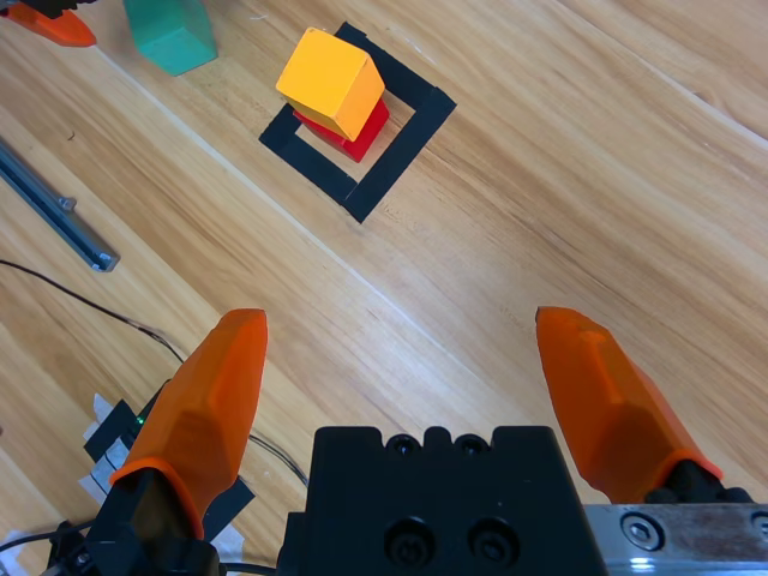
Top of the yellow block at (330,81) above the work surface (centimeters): 8.1
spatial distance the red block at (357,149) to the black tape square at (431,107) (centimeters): 5.9
